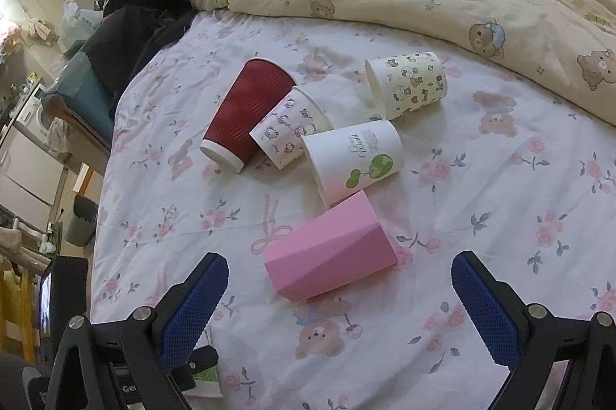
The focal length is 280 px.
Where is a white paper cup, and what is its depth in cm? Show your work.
Location: (350, 159)
Edges: (347, 127), (366, 186)
Size in pixels = sqrt((366 - 347)^2 + (186 - 127)^2) = 62 px
Physical size: about 5.5 cm
Depth = focal length * physical size / size in pixels = 280 * 5.5 / 62 = 24.8 cm
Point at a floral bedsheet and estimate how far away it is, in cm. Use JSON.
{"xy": [568, 211], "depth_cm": 18.0}
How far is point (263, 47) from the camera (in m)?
0.46
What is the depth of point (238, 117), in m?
0.29
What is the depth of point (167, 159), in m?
0.37
